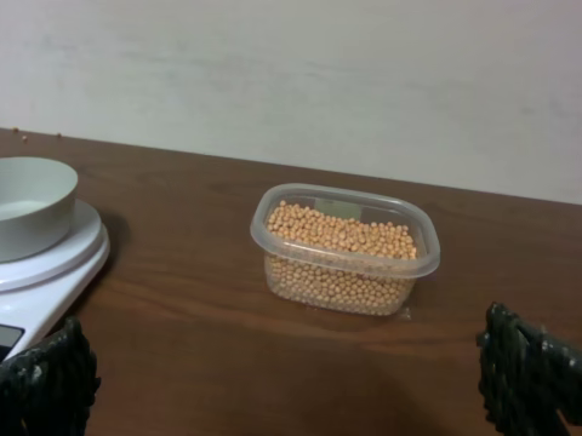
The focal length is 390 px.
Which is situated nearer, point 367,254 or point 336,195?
point 367,254

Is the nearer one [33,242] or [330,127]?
[33,242]

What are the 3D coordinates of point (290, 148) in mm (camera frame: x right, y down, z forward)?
(-1, -108, 608)

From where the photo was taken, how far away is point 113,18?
53.5 centimetres

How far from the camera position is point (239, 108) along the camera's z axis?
0.584 metres

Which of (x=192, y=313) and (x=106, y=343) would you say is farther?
(x=192, y=313)

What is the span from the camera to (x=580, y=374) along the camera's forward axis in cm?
6.6

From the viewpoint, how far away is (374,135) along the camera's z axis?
586 millimetres

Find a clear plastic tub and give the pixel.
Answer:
[344, 247]

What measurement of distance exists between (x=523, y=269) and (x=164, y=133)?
1.722ft

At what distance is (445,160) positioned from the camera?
1.951ft

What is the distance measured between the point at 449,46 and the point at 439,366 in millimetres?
406

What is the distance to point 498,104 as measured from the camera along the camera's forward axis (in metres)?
0.547

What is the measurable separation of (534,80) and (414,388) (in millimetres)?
450

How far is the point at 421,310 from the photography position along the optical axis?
1.205 feet

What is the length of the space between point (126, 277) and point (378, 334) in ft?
0.767

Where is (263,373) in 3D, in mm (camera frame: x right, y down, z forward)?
(-20, 115, 290)

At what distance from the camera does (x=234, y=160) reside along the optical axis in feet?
2.027
